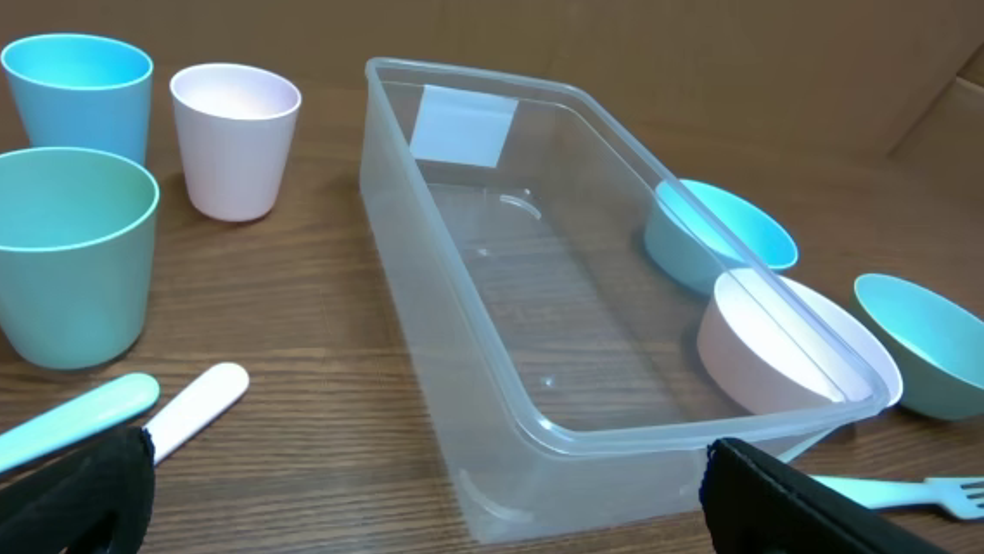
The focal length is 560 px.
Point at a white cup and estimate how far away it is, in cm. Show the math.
Location: (236, 101)
Edge pixels: (235, 64), (235, 220)
Apparent size = 220 - 64 = 156 px
True size ~ 10.2 cm
Depth = focal length * true size / apparent size = 560 * 10.2 / 156 = 36.6 cm
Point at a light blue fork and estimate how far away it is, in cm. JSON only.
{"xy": [955, 492], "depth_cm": 34.0}
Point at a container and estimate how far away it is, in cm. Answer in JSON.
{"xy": [578, 405], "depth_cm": 32.7}
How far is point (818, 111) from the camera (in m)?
0.81
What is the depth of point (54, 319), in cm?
23.2
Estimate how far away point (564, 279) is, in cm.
42.1
